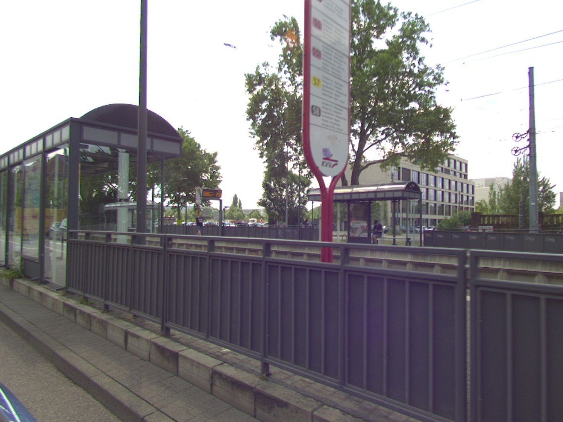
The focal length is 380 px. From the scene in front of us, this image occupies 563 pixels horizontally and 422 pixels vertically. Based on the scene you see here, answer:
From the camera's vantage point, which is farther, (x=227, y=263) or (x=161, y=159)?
(x=227, y=263)

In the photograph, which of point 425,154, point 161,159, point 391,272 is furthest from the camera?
point 425,154

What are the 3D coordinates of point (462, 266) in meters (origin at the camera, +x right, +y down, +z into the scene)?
(5.81, 1.74, 11.79)

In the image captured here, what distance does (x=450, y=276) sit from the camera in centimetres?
1130

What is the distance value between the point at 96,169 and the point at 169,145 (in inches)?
164

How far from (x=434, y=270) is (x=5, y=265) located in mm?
11839

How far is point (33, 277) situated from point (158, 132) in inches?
137

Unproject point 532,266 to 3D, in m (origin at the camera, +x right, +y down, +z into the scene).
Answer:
(7.24, 1.56, 10.51)

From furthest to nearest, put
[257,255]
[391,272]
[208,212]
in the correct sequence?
[208,212], [257,255], [391,272]

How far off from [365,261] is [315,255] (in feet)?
8.38

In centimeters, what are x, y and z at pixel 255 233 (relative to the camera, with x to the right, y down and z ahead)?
(-176, 150, 2568)

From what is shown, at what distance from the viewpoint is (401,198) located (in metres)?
18.1

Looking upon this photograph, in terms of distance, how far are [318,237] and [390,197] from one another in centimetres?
508

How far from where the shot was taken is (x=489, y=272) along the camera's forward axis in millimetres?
11282

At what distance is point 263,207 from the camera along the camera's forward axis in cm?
5291

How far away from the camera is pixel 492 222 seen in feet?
104

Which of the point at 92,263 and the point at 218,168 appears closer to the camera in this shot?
the point at 92,263

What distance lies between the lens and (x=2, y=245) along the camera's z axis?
28.4 feet

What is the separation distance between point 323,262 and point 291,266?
7.38 ft

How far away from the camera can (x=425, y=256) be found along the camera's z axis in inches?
504

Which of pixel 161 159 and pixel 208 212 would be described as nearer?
pixel 161 159

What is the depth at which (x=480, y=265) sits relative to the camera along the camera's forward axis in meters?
11.4

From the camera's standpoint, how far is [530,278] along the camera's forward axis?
10.5 metres
